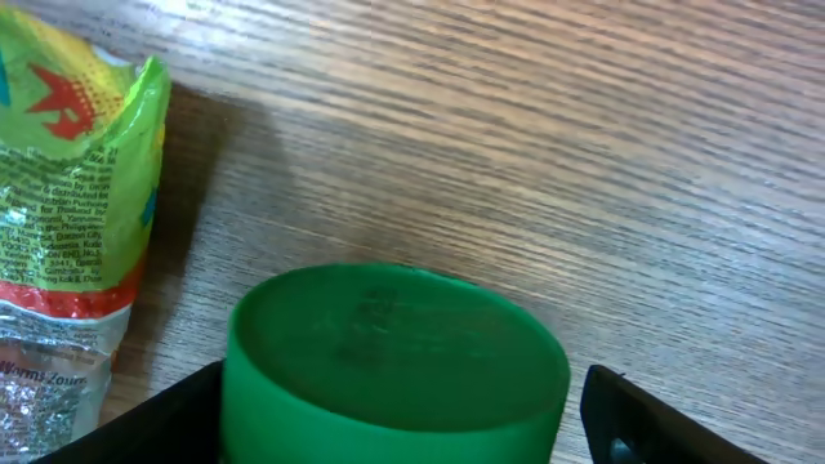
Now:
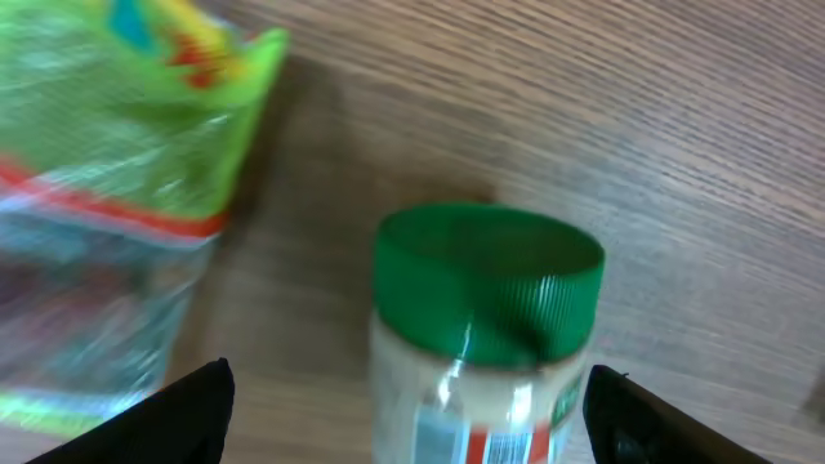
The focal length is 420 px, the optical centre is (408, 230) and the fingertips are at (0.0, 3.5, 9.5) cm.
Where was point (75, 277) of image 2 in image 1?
out of view
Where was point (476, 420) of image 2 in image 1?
out of view
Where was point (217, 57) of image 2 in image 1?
[106, 99]
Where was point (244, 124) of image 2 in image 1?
[132, 172]
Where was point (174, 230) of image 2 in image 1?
[61, 309]
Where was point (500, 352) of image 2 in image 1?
out of view
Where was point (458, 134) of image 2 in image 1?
[430, 180]
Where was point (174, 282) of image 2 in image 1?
[78, 367]
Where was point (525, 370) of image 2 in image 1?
out of view
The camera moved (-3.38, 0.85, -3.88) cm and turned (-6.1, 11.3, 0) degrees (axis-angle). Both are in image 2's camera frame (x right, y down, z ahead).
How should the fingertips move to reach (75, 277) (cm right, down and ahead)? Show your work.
Same point in image 1: out of view, so can't triangulate
Depth ~ 12.0 cm
Right of the camera ~ -9.7 cm
Down from the camera ~ 1.4 cm
From the fingertips = (right, down, depth) - fingertips = (-9.7, 1.4, 12.0) - (0.0, 3.5, 9.5) = (-9.7, -2.1, 2.5) cm
Would closing now pinch that exact spot? no
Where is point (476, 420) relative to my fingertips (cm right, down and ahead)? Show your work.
Same point in image 1: out of view, so can't triangulate
Depth ~ 10.3 cm
Right of the camera = (x - centre x) * depth / focal length = (476 - 408) * 10.3 / 420 = 1.7 cm
Down from the camera = (y - centre y) * depth / focal length = (420 - 230) * 10.3 / 420 = 4.7 cm
From the fingertips = (right, down, depth) - fingertips = (1.7, 4.7, 10.3) - (0.0, 3.5, 9.5) = (1.7, 1.2, 0.8) cm
Would closing now pinch that exact spot? maybe
